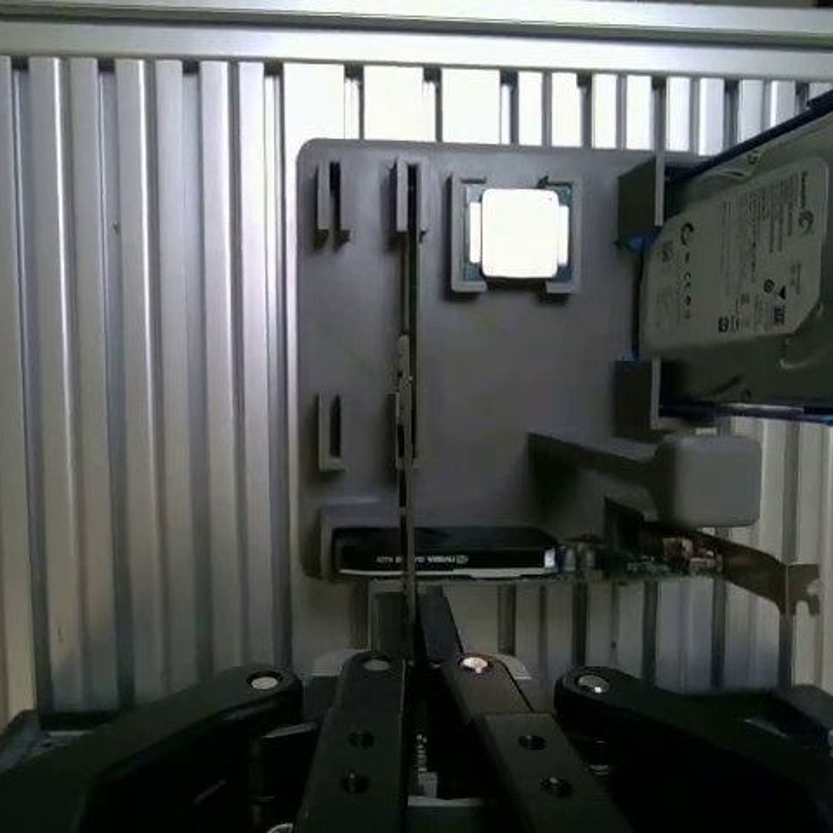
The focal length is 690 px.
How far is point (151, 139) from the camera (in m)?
0.332
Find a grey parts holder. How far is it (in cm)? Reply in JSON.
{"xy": [497, 401], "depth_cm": 34.6}
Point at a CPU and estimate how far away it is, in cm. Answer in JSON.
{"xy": [521, 233], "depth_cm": 32.7}
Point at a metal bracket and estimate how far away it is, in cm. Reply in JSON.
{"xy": [762, 573], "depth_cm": 25.1}
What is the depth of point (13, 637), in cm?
33.8
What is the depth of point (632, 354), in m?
0.349
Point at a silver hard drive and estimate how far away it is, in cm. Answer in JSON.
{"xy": [774, 262], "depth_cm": 25.0}
